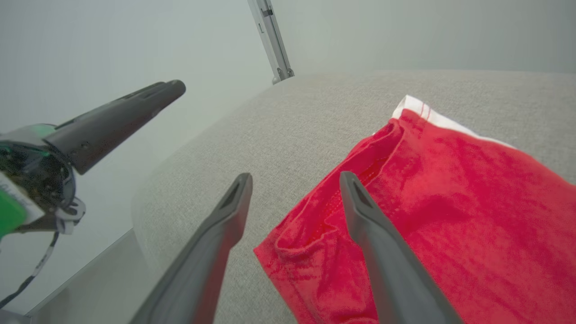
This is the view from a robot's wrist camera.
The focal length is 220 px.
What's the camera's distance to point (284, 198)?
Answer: 233 mm.
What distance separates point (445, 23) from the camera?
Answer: 575 mm.
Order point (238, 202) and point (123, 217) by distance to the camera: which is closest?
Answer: Point (238, 202).
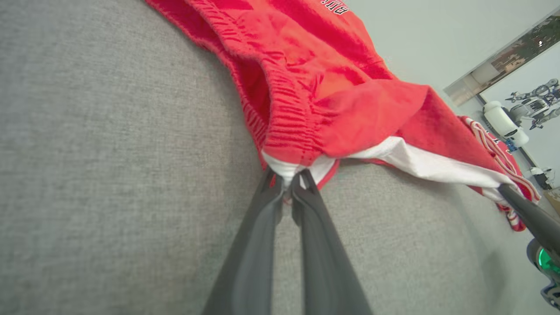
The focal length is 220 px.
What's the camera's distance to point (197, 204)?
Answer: 103 mm.
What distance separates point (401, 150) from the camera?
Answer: 184 mm.
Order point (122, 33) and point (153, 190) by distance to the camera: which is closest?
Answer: Point (153, 190).
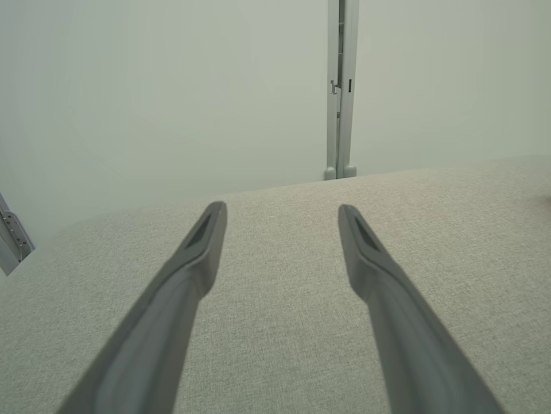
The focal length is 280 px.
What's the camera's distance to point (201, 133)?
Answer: 796 mm.
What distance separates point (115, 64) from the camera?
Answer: 678 mm.
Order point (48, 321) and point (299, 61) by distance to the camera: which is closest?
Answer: Point (48, 321).
